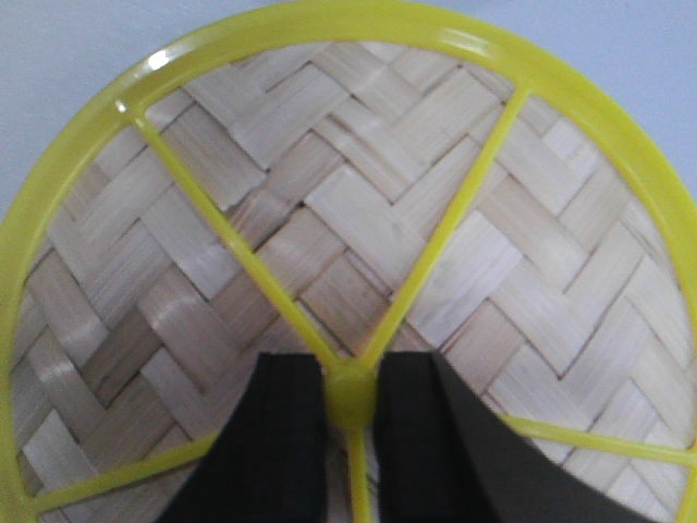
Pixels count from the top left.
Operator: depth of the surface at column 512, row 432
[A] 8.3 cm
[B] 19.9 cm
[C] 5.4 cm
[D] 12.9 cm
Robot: A
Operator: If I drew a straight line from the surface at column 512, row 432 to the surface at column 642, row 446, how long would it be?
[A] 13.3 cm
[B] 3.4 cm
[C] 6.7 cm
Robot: C
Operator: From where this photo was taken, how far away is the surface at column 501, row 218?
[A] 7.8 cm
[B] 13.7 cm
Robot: B
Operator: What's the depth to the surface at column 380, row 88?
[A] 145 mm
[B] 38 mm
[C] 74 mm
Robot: A
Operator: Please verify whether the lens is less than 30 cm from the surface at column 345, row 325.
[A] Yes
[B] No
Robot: A
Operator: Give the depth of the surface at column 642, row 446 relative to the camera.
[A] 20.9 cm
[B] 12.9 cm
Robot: B
